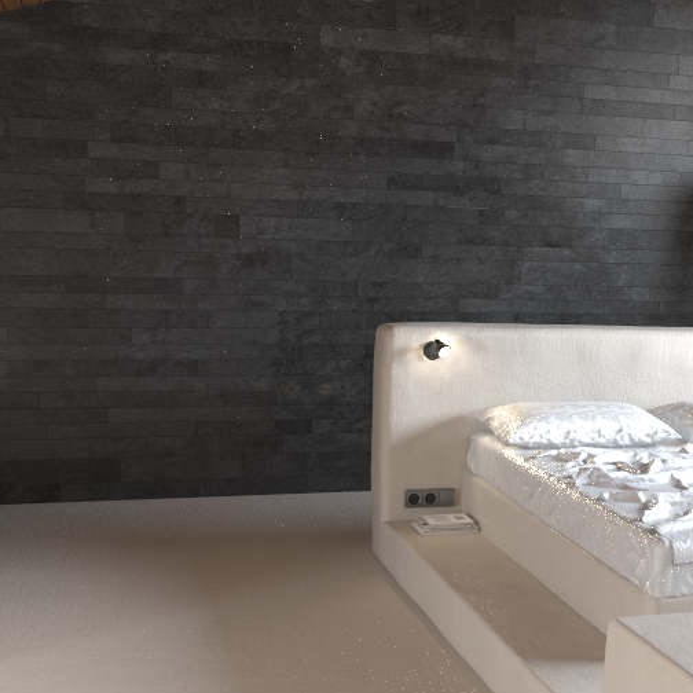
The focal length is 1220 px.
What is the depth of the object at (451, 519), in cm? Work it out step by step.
Opposite edges: (418, 521), (474, 520)
Actual span ≈ 25.7 cm
Span in pixels = √((474 - 418)² + (521 - 520)²) = 56 px
Distance = focal length × actual span / span in pixels = 1220 × 25.7 / 56 = 559.9 cm
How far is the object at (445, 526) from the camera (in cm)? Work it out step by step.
Opposite edges: (411, 525), (476, 522)
Actual span ≈ 29.8 cm
Span in pixels = √((476 - 411)² + (525 - 522)²) = 65 px
Distance = focal length × actual span / span in pixels = 1220 × 29.8 / 65 = 559.3 cm
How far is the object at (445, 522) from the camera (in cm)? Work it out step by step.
Opposite edges: (413, 524), (476, 523)
Actual span ≈ 29.0 cm
Span in pixels = √((476 - 413)² + (524 - 523)²) = 63 px
Distance = focal length × actual span / span in pixels = 1220 × 29.0 / 63 = 561.6 cm
